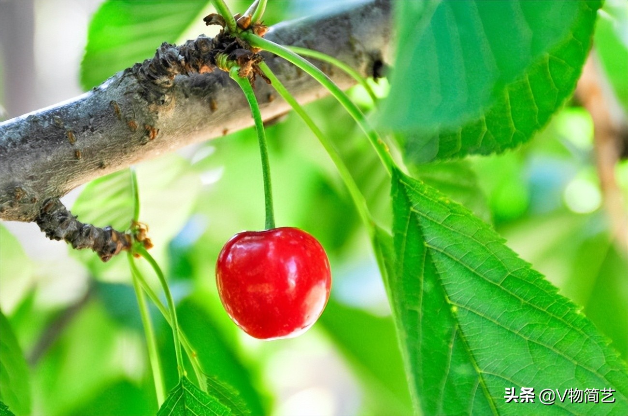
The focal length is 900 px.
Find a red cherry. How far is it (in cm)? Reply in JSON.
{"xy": [274, 281], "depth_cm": 16.8}
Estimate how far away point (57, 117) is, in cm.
17.1
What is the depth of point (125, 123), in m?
0.174
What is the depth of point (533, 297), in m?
0.166
